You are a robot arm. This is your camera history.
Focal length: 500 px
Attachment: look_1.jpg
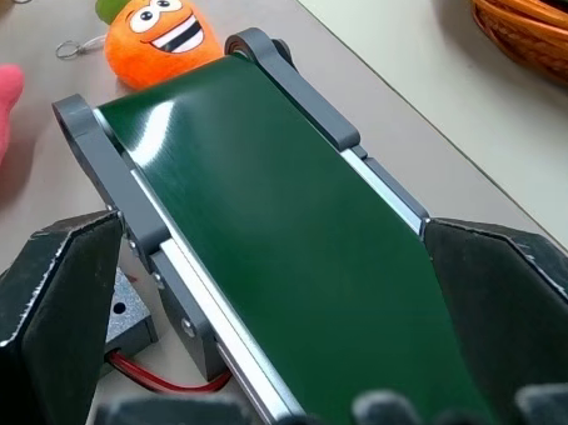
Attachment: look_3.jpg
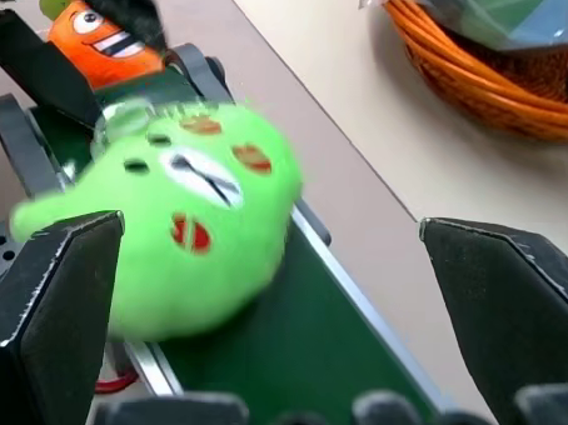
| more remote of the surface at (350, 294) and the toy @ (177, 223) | The surface at (350, 294) |
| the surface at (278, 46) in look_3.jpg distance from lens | 39.0 centimetres |
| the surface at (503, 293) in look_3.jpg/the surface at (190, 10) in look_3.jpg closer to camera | The surface at (503, 293) in look_3.jpg |
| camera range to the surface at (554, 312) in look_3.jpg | 6.9 centimetres |
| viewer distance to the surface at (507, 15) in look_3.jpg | 36.2 centimetres |
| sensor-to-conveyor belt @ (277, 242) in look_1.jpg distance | 19.3 centimetres |
